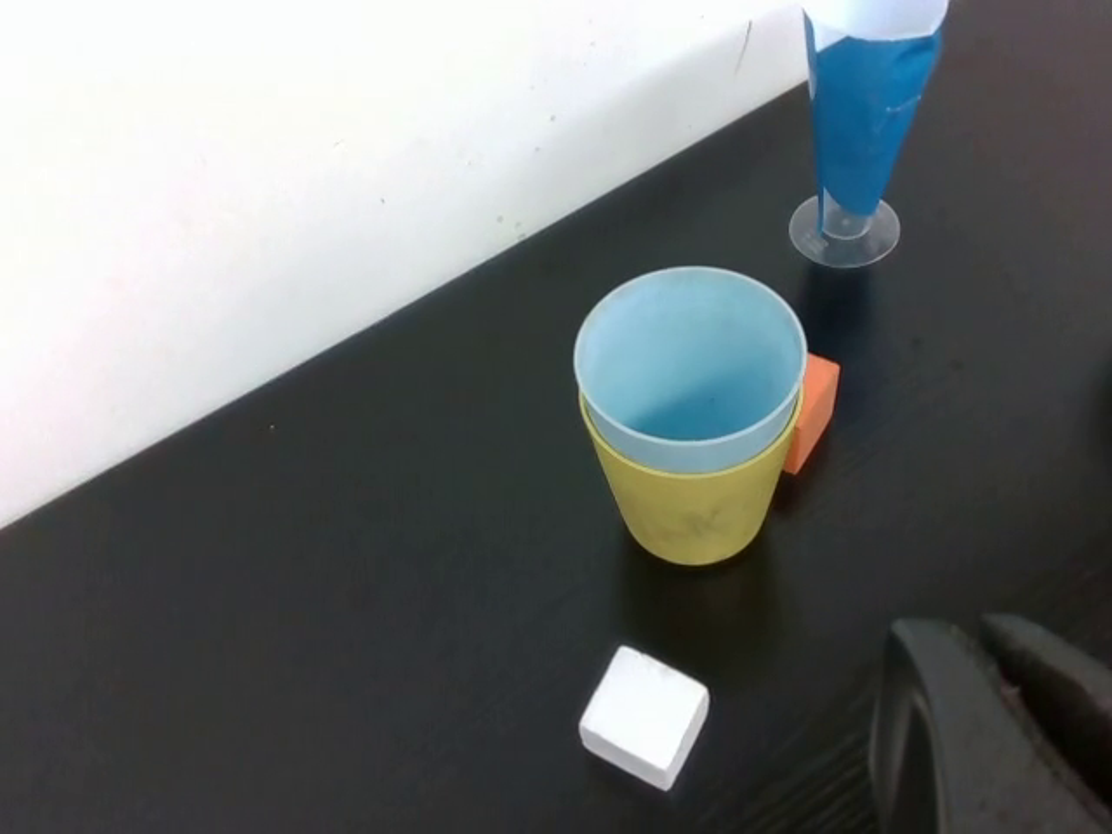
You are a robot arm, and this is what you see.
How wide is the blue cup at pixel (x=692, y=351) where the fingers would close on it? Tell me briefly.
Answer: The span of the blue cup at pixel (x=692, y=351) from edge to edge is 7.7 centimeters.
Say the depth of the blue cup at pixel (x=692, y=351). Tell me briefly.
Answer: Along the camera's viewing axis, the blue cup at pixel (x=692, y=351) is 39.0 centimeters out.
